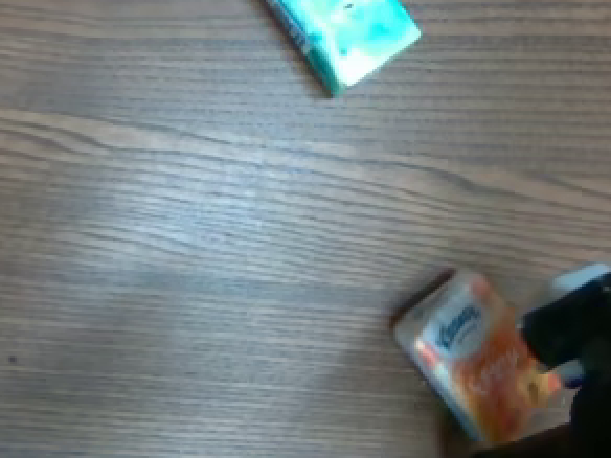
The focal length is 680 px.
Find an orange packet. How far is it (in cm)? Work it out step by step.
Location: (478, 369)
Opposite edges: (431, 293), (527, 423)
Apparent size = sqrt((527 - 431)^2 + (423 - 293)^2) = 162 px
True size ≈ 7.7 cm
Depth = focal length * true size / apparent size = 680 * 7.7 / 162 = 32.3 cm
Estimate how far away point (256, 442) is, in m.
0.331
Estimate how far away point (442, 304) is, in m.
0.334
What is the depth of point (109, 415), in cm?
31.7
